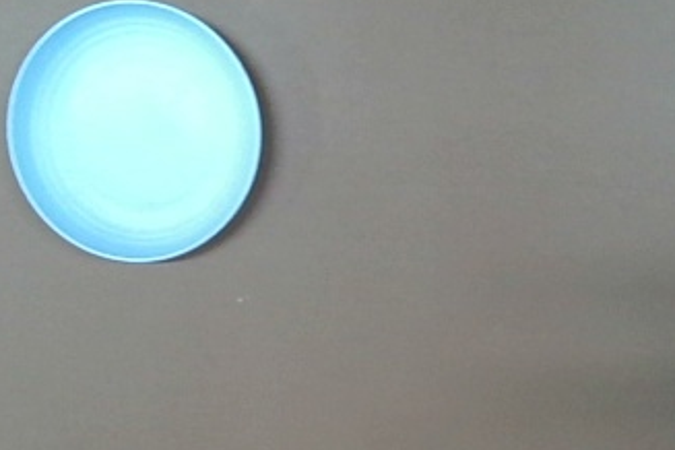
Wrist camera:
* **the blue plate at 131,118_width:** 198 mm
